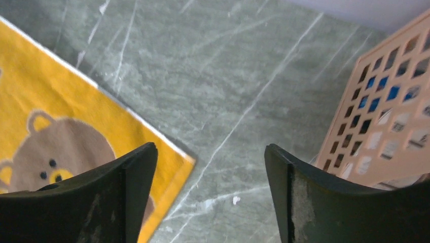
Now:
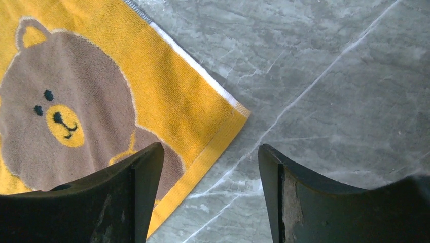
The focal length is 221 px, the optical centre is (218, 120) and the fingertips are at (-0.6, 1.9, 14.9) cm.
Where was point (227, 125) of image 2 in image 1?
[180, 168]
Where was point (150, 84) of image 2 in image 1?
[128, 148]
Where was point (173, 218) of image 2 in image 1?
out of view
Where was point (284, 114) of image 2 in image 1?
[215, 154]
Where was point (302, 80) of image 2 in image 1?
[223, 132]
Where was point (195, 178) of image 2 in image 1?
[163, 211]
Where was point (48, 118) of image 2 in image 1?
[51, 180]
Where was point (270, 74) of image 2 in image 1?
[203, 130]
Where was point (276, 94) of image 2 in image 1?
[209, 142]
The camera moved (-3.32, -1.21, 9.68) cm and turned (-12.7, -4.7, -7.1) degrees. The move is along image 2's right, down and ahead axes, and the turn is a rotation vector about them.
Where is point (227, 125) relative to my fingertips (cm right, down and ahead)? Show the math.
In image 1: (180, 168)
Lens distortion: small
Corrected for the turn = (180, 168) rotated by (12.7, 4.7, 7.1) degrees = (197, 114)
Disparity in x = 197 − 227 = -30 px
Pixels from centre = 197 − 218 = -21 px
Depth = (focal length × move right − pixels from centre × move ahead) ÷ disparity = (221 × (-3.32) − (-21) × 9.68) ÷ (-30) = (-733.72 − (-203.28)) ÷ (-30) = -530.44 ÷ (-30) = 17.7 cm
Right of the camera = (x − centre x) × depth ÷ focal length = (227 − 218) × 17.7 ÷ 221 = 0.7 cm
Down from the camera = (y − centre y) × depth ÷ focal length = (125 − 120) × 17.7 ÷ 221 = 0.4 cm
Offset = (right, down, depth) − fingertips = (0.7, 0.4, 17.7) − (-0.6, 1.9, 14.9) = (1.3, -1.5, 2.8) cm
If I closed now, would that point be between the fingertips? no
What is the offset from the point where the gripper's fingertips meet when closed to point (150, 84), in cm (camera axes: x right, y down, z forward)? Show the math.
In image 1: (128, 148)
Lens distortion: small
Corrected for the turn = (128, 148) rotated by (12.7, 4.7, 7.1) degrees = (149, 89)
Disparity in y = 89 − 84 = 5 px, too small to triangulate
Estimated depth ≈ 18.3 cm
Right of the camera = (x − centre x) × depth ÷ focal length = (150 − 218) × 18.3 ÷ 221 = -5.6 cm
Down from the camera = (y − centre y) × depth ÷ focal length = (84 − 120) × 18.3 ÷ 221 = -3.0 cm
Offset = (right, down, depth) − fingertips = (-5.6, -3.0, 18.3) − (-0.6, 1.9, 14.9) = (-5.0, -4.9, 3.4) cm
If I closed now, would that point be between the fingertips? no
